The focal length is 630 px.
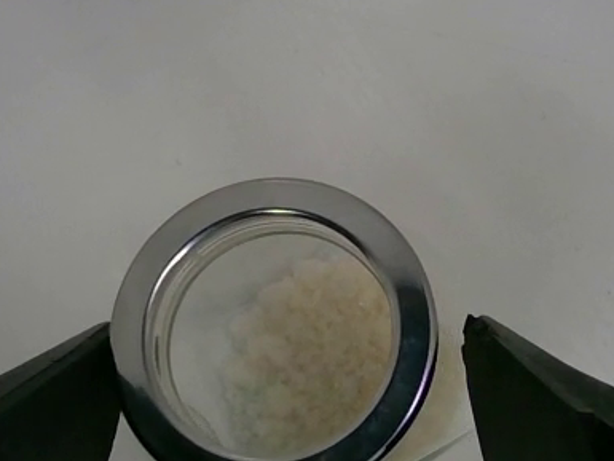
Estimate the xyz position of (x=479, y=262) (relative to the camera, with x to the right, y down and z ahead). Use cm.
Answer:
(6.5, 1.2, 23.5)

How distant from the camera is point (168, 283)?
0.137m

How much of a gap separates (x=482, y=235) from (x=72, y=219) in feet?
0.542

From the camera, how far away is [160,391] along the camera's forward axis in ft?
0.422

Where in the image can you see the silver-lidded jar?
(275, 343)

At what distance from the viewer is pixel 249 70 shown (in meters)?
0.278

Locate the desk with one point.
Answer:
[554, 56]

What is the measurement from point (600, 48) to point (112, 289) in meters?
0.223

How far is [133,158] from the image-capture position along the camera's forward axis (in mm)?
269

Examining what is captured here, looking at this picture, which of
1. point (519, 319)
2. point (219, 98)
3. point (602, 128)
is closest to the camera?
point (519, 319)

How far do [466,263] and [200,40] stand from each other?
0.154 meters

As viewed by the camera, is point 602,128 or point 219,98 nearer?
point 602,128

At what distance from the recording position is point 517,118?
0.835 ft

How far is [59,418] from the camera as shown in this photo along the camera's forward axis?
112 mm

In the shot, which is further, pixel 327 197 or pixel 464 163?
pixel 464 163

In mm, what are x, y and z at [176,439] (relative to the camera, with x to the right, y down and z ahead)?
(-26, 42, 125)

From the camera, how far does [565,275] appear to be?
23.0 cm

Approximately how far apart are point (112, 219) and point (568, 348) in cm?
18.3

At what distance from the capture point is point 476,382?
5.51 inches
